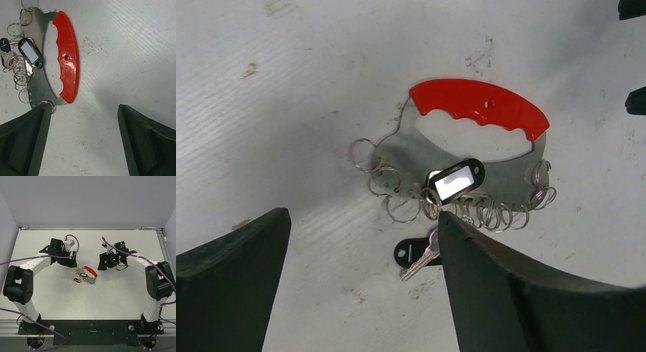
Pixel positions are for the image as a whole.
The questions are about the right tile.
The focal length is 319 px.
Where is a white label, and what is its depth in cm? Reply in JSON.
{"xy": [455, 182], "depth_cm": 22.9}
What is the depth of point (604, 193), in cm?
28.1
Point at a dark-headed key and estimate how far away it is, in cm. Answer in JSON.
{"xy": [423, 260], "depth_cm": 23.8}
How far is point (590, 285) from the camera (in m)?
0.070
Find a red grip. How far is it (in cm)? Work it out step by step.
Location: (480, 106)
Opposite edges: (476, 122), (485, 82)
Apparent size = sqrt((485 - 476)**2 + (122 - 82)**2) = 41 px
Real size ~ 2.8 cm
Distance = focal length * real size / apparent size = 319 * 2.8 / 41 = 21.8 cm
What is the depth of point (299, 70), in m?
0.187
